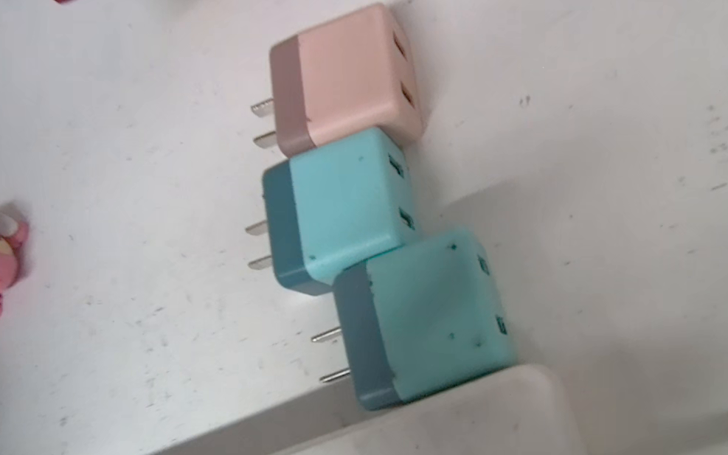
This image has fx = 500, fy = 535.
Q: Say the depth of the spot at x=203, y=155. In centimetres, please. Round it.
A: 23cm
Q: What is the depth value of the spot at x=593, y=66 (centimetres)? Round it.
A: 16cm
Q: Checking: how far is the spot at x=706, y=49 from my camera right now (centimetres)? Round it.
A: 14cm
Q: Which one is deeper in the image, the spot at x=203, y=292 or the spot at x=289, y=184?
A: The spot at x=203, y=292
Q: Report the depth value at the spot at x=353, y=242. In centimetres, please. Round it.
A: 15cm
